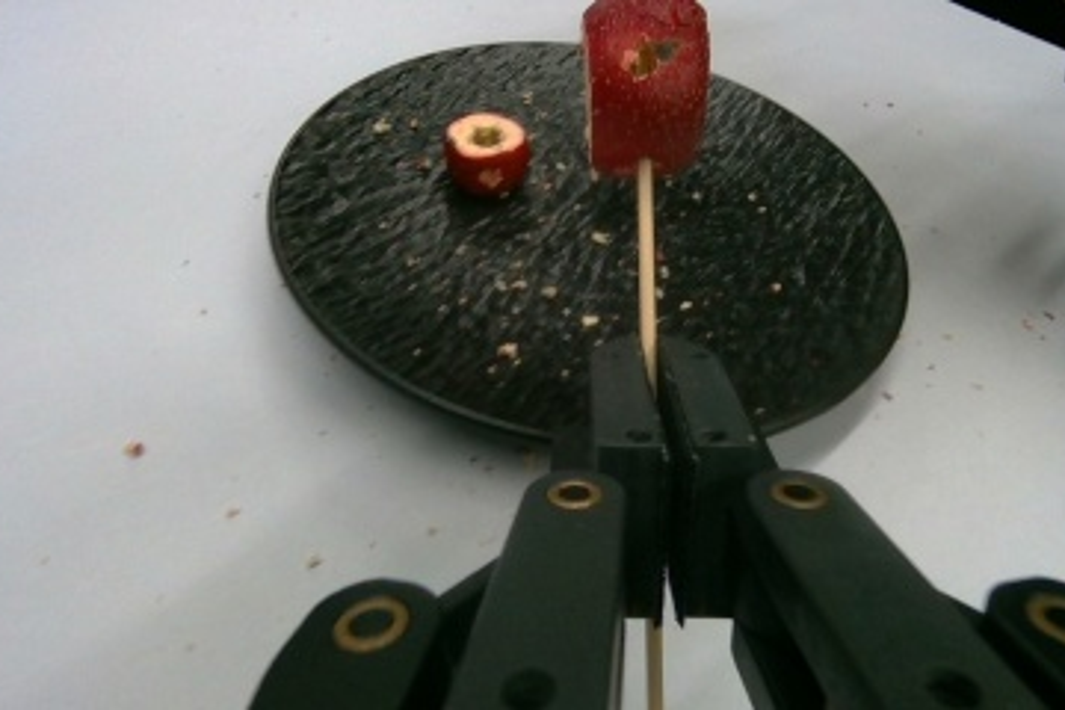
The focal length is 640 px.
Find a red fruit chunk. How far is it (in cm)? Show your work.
Position in the image: (646, 36)
Edges: (587, 88), (705, 88)
Apparent size = 705 - 587 = 118 px
Real size ≈ 1.6 cm
Depth = focal length × real size / apparent size = 640 × 1.6 / 118 = 8.7 cm
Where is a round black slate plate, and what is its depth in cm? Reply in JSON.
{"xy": [454, 285], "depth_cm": 19.3}
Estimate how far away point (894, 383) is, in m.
0.206
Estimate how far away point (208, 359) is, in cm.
17.9
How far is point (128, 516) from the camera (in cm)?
14.8
